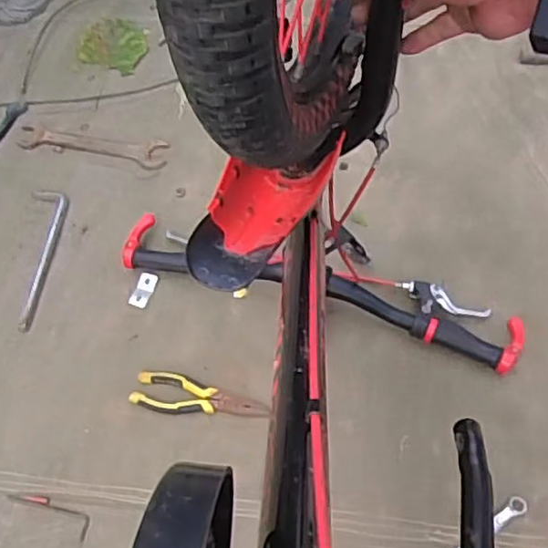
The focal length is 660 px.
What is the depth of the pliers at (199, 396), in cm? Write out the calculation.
Opposite edges: (128, 396), (269, 413)
Physical size across the line of sight ≈ 18.3 cm
Size in the image = sqrt((269 - 128)^2 + (413 - 396)^2) = 142 px
Depth = focal length * physical size / size in the image = 660 * 18.3 / 142 = 85.1 cm
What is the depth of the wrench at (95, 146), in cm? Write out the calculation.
Opposite edges: (18, 139), (164, 156)
Physical size across the line of sight ≈ 24.7 cm
Size in the image = sqrt((164 - 18)^2 + (156 - 139)^2) = 147 px
Depth = focal length * physical size / size in the image = 660 * 24.7 / 147 = 110.9 cm
